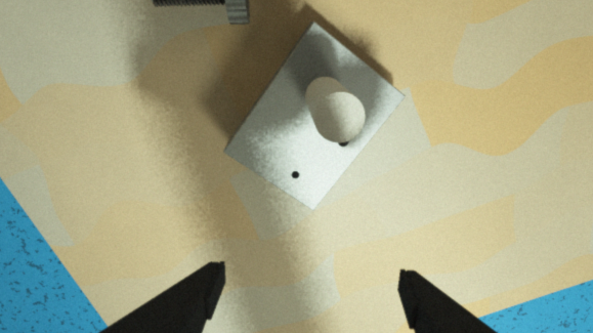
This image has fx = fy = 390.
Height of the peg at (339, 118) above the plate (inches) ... 2
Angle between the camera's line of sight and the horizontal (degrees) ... 71
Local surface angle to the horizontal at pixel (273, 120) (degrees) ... 0
